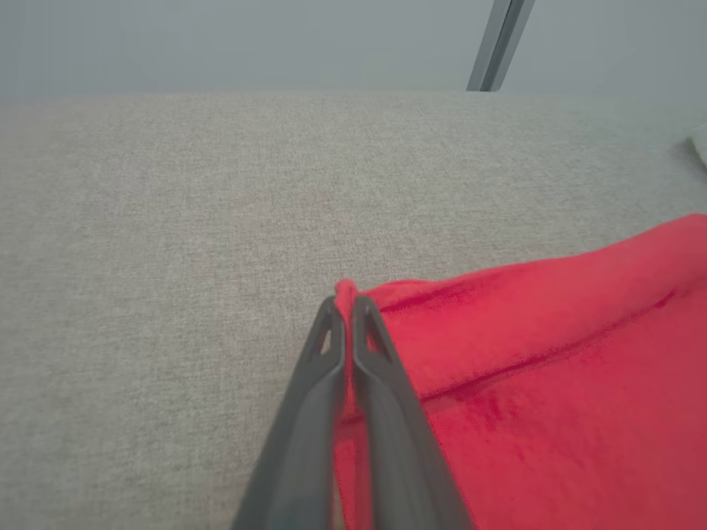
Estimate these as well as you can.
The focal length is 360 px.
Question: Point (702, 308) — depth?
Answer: ~15.0 cm.

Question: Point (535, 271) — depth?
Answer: ~14.7 cm.

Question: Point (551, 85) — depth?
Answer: ~62.8 cm.

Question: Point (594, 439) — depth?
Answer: ~10.7 cm.

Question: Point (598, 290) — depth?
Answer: ~13.8 cm.

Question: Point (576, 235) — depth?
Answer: ~17.5 cm.

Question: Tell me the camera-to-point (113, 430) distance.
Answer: ~10.3 cm.

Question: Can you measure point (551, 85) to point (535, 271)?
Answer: ~63.7 cm.

